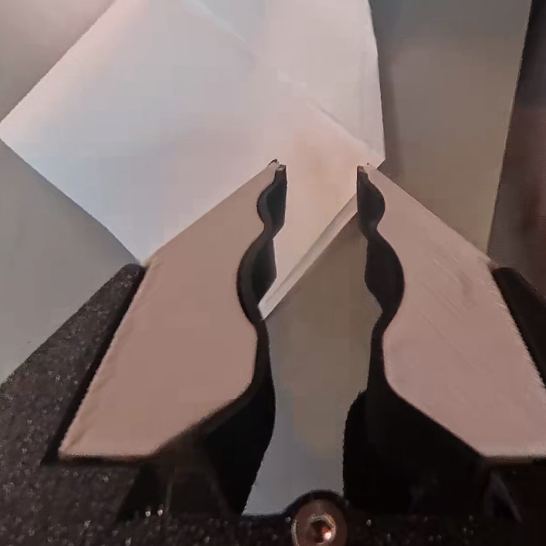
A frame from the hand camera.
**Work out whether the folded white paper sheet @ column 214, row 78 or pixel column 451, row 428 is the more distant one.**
The folded white paper sheet @ column 214, row 78 is deeper.

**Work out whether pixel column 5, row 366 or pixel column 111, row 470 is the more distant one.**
Pixel column 5, row 366 is deeper.

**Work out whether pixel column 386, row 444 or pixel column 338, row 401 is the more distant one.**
Pixel column 338, row 401 is deeper.

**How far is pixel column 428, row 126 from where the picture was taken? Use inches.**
Somewhere near 6.7 in.

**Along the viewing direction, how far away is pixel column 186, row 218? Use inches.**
7.6 in from the camera.

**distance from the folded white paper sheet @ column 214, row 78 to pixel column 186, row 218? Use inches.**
It's about 2.4 in.

